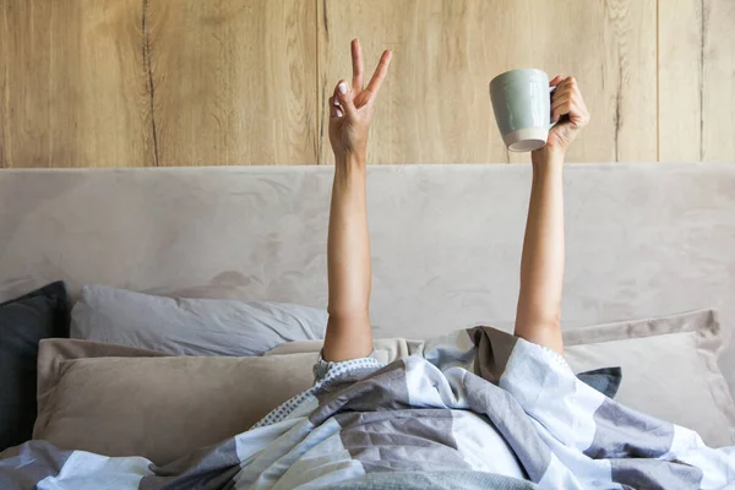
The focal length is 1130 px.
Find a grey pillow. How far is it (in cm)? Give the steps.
Position in the image: (156, 396)
Edge pixels: (38, 403), (310, 386)
Apparent size = √((310 - 38)² + (403 - 386)²) = 273 px
Actual size ≈ 40.9 cm
Distance = focal length · actual size / apparent size = 1130 · 40.9 / 273 = 169.3 cm
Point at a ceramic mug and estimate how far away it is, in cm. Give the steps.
Position in the image: (522, 108)
Edge pixels: (518, 70), (527, 151)
Apparent size = √((527 - 518)² + (151 - 70)²) = 81 px
Actual size ≈ 11.2 cm
Distance = focal length · actual size / apparent size = 1130 · 11.2 / 81 = 156.2 cm
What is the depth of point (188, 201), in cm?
204.4
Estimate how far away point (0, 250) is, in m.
2.038
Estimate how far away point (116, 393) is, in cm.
168.7
